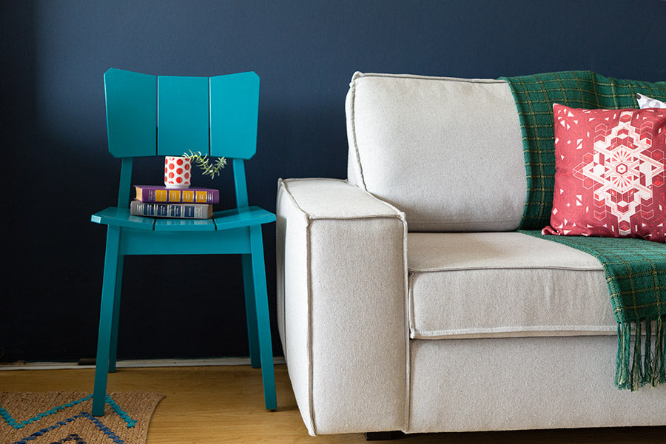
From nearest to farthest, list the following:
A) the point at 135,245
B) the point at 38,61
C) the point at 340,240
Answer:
1. the point at 340,240
2. the point at 135,245
3. the point at 38,61

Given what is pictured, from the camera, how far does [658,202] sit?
141cm

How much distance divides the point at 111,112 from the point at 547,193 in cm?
117

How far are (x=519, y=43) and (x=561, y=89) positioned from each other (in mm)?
396

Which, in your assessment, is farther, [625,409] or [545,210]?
[545,210]

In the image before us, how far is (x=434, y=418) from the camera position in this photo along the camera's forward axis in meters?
1.18

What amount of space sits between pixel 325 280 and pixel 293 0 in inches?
44.4

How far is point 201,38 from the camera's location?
6.10 feet

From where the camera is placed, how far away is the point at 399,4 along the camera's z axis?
1.96 meters

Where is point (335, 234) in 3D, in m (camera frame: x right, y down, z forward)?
(0.00, 0.02, 1.11)

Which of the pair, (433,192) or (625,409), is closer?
(625,409)

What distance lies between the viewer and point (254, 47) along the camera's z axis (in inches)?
74.3

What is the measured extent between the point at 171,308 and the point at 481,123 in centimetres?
109

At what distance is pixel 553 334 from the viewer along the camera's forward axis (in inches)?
46.0

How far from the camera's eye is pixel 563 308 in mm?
1164

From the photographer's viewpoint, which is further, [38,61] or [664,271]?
[38,61]

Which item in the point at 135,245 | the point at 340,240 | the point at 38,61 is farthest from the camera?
the point at 38,61

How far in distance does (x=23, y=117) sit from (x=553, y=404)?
1.63 meters

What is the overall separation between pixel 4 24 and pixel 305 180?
0.98 meters

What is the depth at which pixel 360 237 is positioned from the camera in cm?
112

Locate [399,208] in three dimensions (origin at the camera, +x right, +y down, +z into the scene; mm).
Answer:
(173, -35, 1570)

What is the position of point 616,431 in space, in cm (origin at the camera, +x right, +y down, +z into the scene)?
(66, 49, 142)

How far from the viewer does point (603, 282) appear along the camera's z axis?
3.86 ft
